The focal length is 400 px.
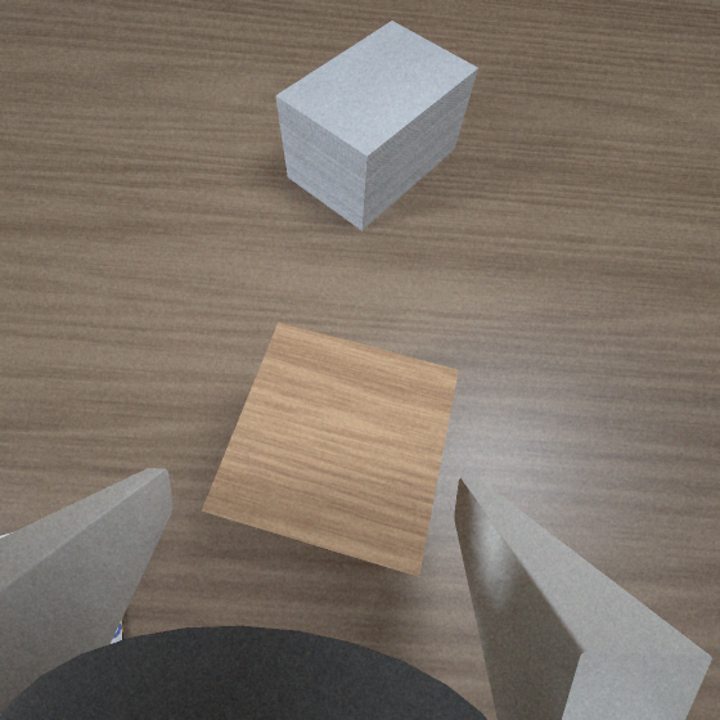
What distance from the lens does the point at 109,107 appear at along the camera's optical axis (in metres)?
0.207

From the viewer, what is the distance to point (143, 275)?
0.550 feet

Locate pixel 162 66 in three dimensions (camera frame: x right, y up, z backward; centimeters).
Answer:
(-10.9, 16.2, -22.1)

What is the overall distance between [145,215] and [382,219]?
0.350ft

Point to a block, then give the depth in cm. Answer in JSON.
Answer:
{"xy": [338, 448], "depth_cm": 9.4}

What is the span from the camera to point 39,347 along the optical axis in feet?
0.502

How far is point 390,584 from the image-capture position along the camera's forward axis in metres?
0.127

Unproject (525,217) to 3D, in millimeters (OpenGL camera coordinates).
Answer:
(78, 67, -189)

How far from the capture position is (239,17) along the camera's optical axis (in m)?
0.242

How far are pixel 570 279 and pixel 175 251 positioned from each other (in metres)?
0.172

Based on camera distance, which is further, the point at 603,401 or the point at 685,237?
the point at 685,237

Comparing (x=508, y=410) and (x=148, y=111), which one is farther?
(x=148, y=111)

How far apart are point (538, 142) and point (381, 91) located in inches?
3.88

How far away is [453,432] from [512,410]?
0.98 inches

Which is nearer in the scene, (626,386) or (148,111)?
(626,386)

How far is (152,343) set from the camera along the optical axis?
0.156m

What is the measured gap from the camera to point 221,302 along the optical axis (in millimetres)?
164

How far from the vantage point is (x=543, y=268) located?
0.178 metres
